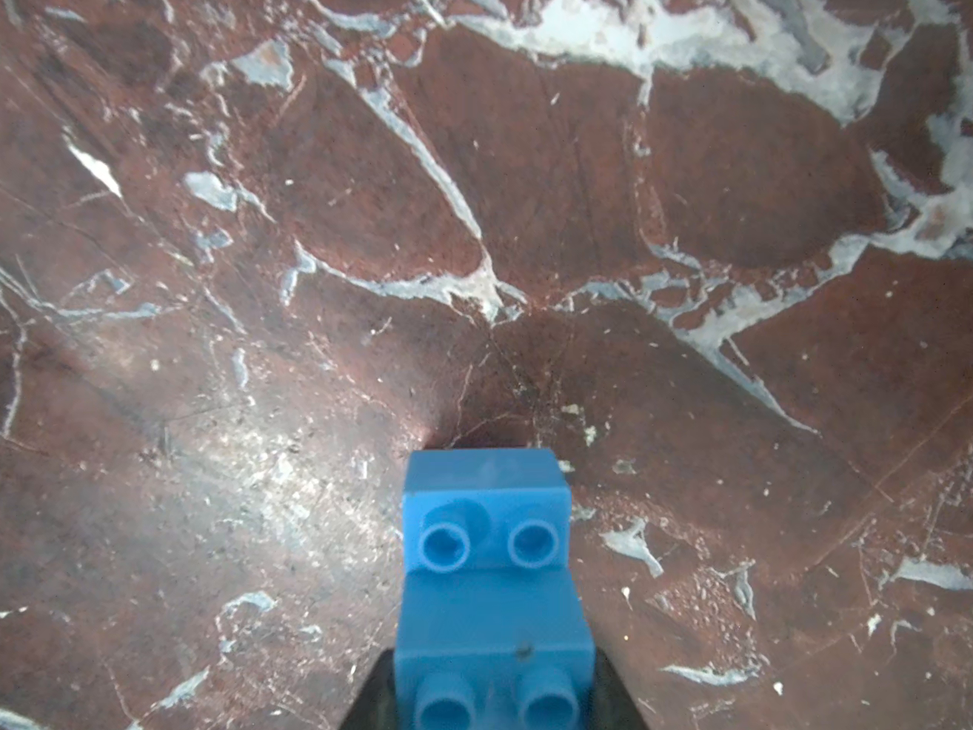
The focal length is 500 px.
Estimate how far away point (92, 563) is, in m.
0.152
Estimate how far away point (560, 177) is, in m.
0.133
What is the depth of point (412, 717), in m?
0.079
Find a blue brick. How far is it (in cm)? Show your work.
Pixel: (493, 666)
Edges: (397, 639), (590, 633)
Span in pixels = sqrt((590 - 397)^2 + (639 - 633)^2) = 193 px
Real span ≈ 3.1 cm
Distance = focal length * real span / span in pixels = 500 * 3.1 / 193 = 8.0 cm
